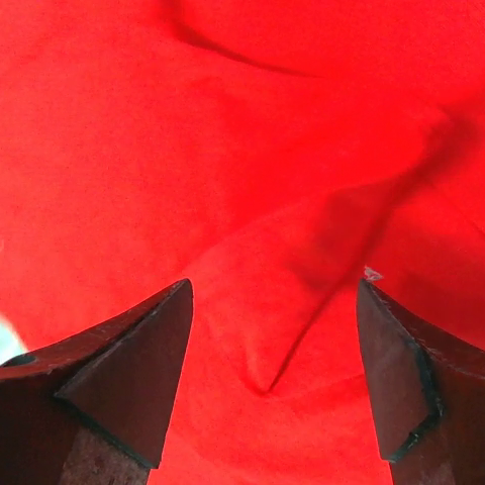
how far ahead along the gripper direction is the red fabric at column 257, row 151
Tell me briefly.
It's 0.055 m.
Sideways distance, fingertips to the red fabric at column 257, row 151? Tell me briefly.
About 0.008 m left.
